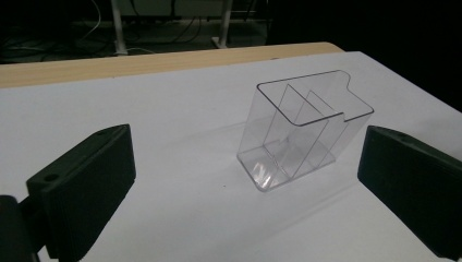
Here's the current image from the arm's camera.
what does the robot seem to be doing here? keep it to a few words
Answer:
reaching to grasp a clear container
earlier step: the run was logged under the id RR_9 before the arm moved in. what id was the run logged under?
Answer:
it was RR_9
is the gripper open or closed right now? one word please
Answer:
open
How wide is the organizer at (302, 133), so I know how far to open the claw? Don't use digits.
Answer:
Six inches
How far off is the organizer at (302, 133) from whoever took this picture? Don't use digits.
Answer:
Eight inches
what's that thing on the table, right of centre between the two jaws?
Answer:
it's a clear plastic box with dividers inside, like a desk organizer.
